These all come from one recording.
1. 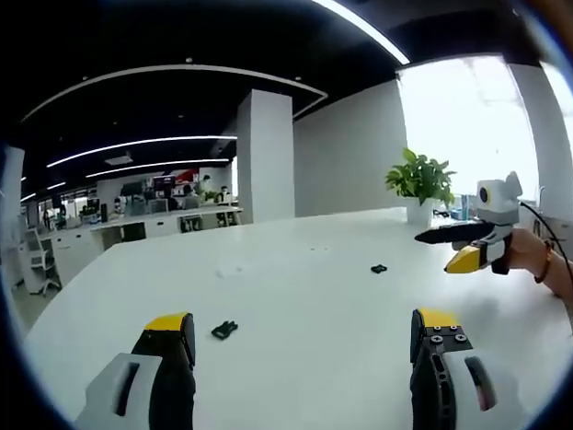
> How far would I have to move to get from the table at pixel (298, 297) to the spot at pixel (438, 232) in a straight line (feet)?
Best guess: 0.8 feet.
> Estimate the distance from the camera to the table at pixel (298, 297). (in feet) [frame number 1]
The depth is 0.9 feet.
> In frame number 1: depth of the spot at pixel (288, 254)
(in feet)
It's 1.6 feet away.
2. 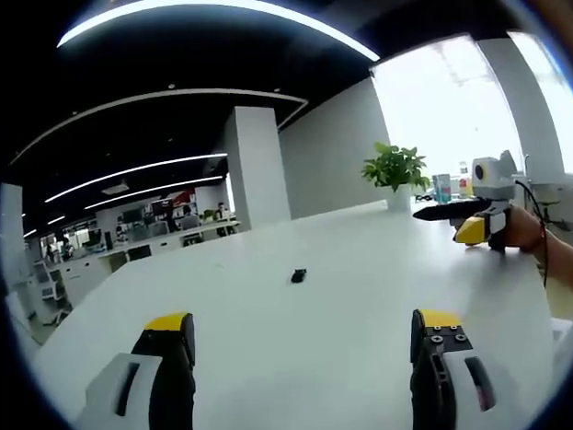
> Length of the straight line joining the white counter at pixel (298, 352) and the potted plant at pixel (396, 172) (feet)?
Best guess: 3.0 feet.
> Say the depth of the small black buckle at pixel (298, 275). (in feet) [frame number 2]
Close to 1.0 feet.
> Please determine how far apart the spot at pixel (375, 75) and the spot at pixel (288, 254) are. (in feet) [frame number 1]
I get 9.6 feet.
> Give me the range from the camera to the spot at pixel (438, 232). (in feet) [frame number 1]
0.8 feet or so.
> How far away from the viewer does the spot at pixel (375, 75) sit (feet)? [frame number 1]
6.8 feet or so.
